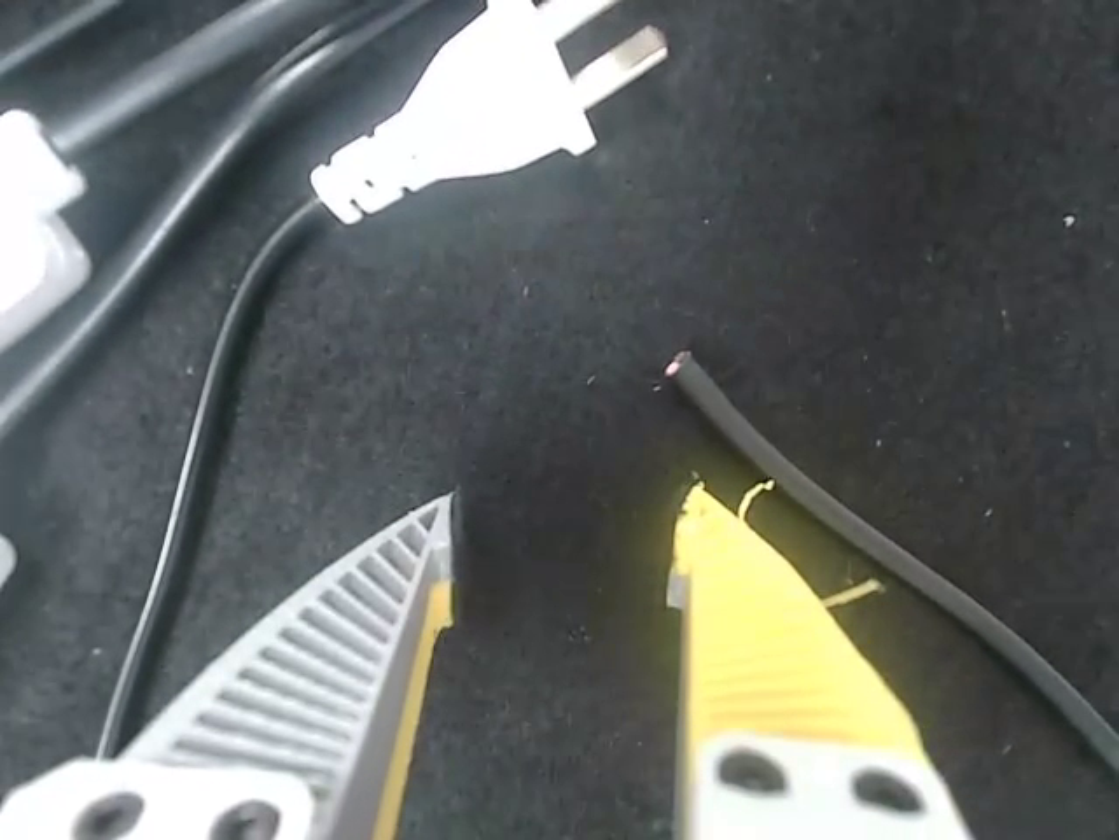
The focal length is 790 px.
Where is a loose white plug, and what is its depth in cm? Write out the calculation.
Pixel: (471, 98)
Opposite edges: (433, 58), (534, 162)
Span in the image = √((534 − 433)² + (162 − 58)²) = 145 px
Physical span ≈ 2.0 cm
Distance = focal length × physical span / span in the image = 790 × 2.0 / 145 = 10.9 cm
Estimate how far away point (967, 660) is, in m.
0.149
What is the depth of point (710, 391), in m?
0.134
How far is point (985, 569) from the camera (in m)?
0.147
